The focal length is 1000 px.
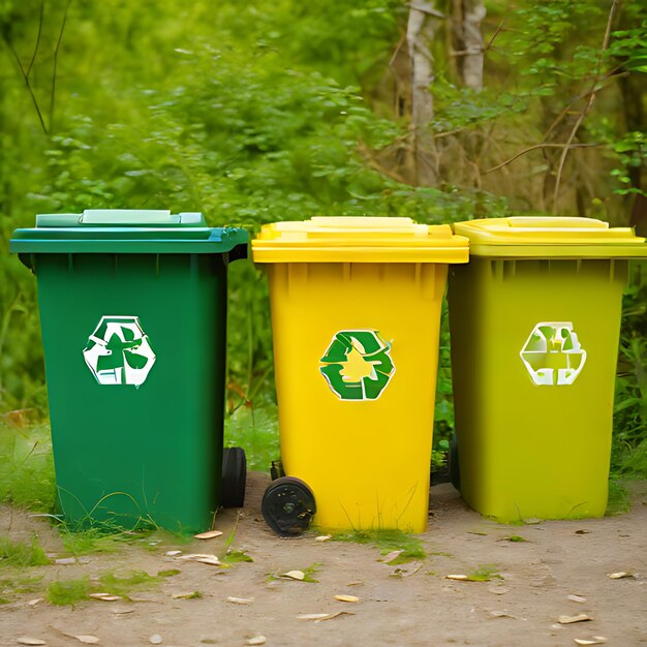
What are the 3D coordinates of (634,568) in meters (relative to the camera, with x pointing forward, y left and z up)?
(3.84, -1.19, -0.94)

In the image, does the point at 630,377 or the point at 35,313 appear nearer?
the point at 630,377

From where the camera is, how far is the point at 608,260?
4.29m

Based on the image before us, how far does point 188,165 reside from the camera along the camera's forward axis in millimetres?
6582

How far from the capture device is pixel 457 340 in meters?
4.80

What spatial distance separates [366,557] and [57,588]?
1183 millimetres

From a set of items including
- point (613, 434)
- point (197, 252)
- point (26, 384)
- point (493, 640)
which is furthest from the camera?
point (26, 384)

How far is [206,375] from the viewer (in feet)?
13.6

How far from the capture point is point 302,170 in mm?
7246

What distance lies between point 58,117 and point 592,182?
164 inches

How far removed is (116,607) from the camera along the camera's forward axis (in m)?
3.41

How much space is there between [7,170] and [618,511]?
507 centimetres

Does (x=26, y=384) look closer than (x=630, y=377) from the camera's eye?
No

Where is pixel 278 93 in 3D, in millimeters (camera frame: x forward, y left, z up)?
(6957, 312, 1597)

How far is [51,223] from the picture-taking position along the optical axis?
4230mm

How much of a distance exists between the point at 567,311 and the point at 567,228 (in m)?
0.36

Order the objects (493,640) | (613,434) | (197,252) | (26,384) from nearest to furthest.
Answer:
(493,640)
(197,252)
(613,434)
(26,384)

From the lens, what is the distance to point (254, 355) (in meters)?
7.02

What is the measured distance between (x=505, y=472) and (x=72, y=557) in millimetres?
1852

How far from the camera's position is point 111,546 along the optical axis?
3969 mm

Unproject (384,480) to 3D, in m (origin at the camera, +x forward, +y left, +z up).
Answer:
(4.21, -0.26, -0.66)

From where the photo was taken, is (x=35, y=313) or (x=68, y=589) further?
(x=35, y=313)

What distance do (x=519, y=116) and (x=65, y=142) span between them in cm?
330
